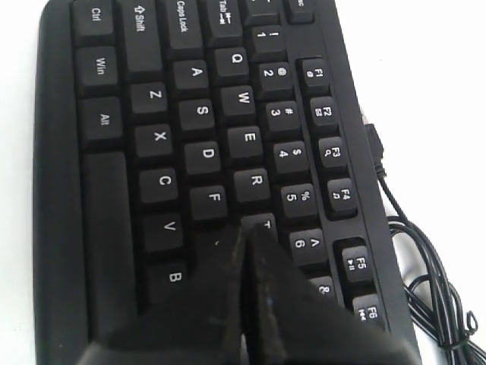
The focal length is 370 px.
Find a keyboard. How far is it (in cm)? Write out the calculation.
Location: (191, 117)
Edges: (34, 183), (373, 165)
Apparent size = sqrt((373 - 34)**2 + (183 - 165)**2) = 339 px
True size ~ 14.3 cm
Depth = focal length * true size / apparent size = 370 * 14.3 / 339 = 15.6 cm
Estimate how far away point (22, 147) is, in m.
0.169
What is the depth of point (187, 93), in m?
0.163
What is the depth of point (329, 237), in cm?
15.8
